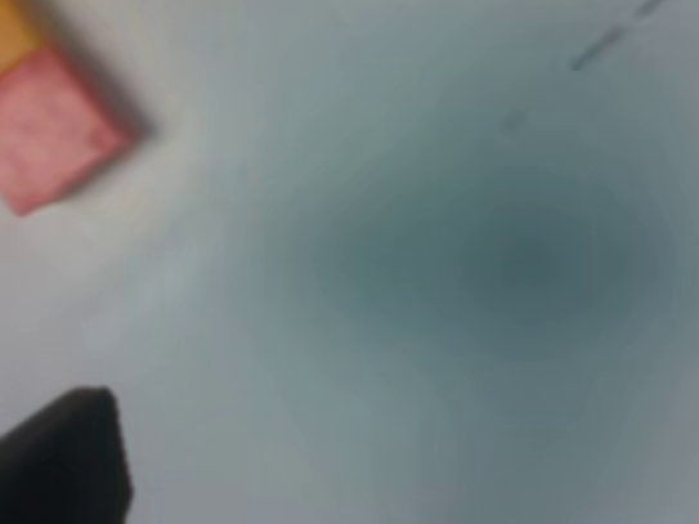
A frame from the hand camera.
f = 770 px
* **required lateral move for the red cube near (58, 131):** left
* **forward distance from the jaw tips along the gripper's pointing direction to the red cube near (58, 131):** 148mm
